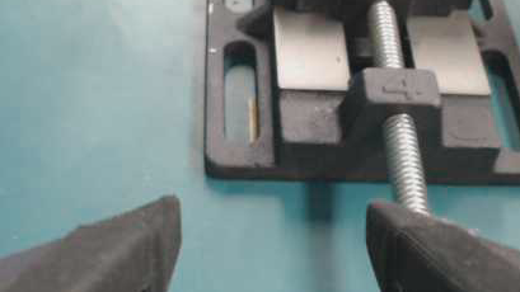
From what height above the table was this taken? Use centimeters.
28.5 cm
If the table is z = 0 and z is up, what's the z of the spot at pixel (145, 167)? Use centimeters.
0.0 cm
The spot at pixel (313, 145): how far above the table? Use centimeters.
2.5 cm
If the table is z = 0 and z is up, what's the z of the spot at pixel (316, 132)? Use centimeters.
2.6 cm
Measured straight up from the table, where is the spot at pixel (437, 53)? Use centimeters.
2.9 cm
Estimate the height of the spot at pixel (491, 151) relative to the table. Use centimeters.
2.5 cm
